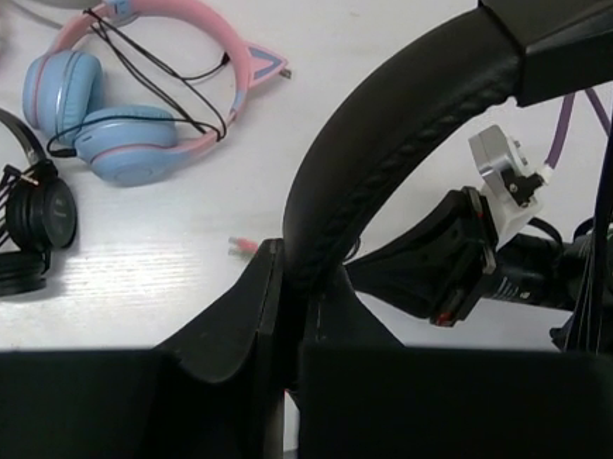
<question>Does the padded ear cup at x=123, y=148 exceed the width that fits between gripper fingers opened to 0.05m?</question>
<answer>Yep.</answer>
<question>Which horizontal direction should the padded ear cup at x=123, y=148 be moved so that it is in the centre of the image, not off to one side?</question>
<answer>right</answer>
<question>Must the headphones at x=35, y=202 go left or right to be in the horizontal centre of the picture?</question>
<answer>right</answer>
